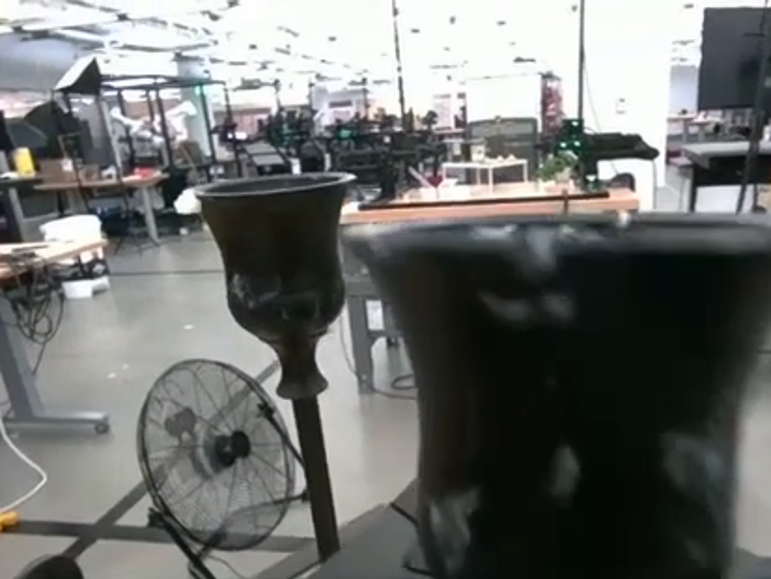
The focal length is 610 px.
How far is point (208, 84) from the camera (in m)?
5.353
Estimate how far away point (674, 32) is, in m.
3.633
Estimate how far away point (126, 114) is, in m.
5.481
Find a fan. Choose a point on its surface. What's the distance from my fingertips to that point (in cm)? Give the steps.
Where the fingertips would meet: at (497, 447), depth ≈ 11.0 cm
Fan: at (219, 456), depth ≈ 165.4 cm
Ahead = object depth - fingertip depth = 165.4 - 11.0 = 154.4 cm
Right of the fingertips ≈ -62.0 cm
Down from the fingertips ≈ 29.5 cm
Straight-line distance = √(ahead² + right² + down²) = √(154.4² + (-62.0)² + 29.5²) = 169.0 cm
